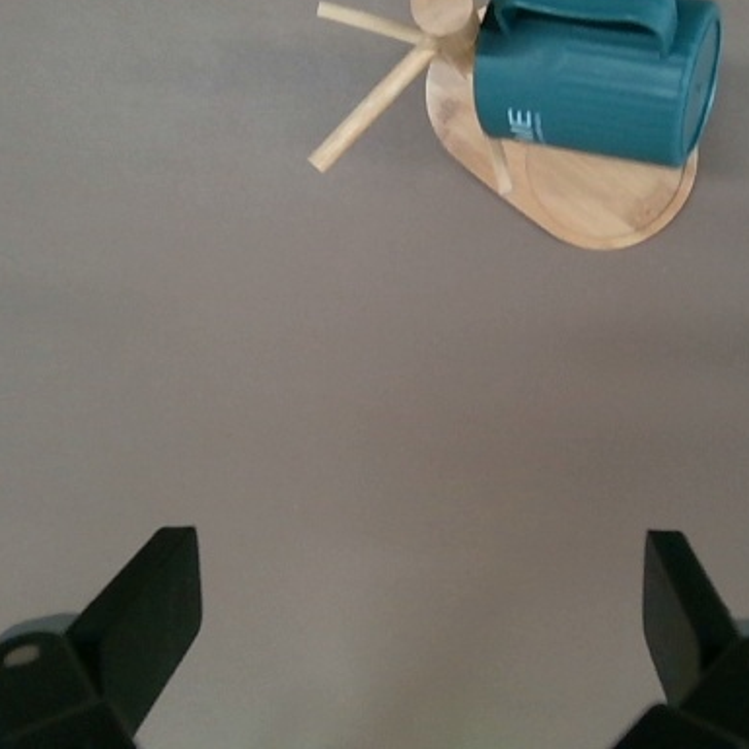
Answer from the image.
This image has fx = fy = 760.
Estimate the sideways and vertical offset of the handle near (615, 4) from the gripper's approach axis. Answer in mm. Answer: right by 69 / up by 165
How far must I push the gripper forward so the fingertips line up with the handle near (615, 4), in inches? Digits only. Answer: 6.1
